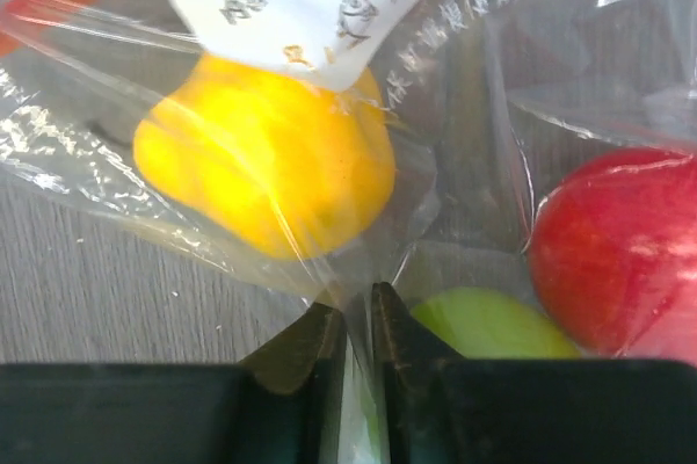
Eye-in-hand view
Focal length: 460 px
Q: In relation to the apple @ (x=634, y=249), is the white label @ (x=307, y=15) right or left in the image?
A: left
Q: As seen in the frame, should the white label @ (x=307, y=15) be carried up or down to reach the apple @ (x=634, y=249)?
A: down
